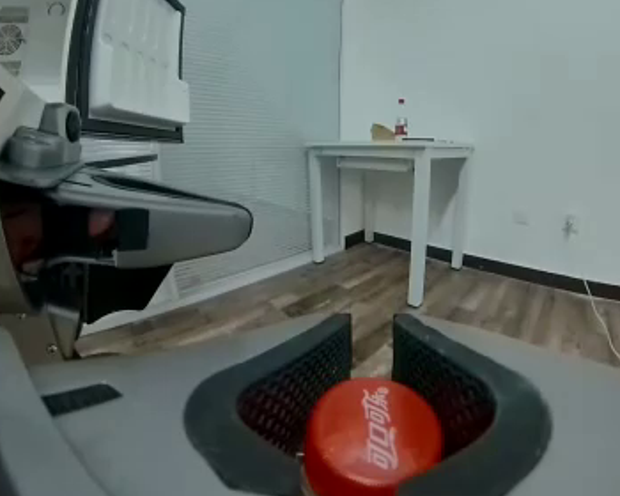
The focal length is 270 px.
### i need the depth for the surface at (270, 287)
About 148 centimeters from the camera.

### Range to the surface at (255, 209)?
Approximately 147 centimeters.

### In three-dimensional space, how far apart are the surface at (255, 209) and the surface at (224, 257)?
Close to 30 centimeters.

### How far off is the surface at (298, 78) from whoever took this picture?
I'd say 136 centimeters.

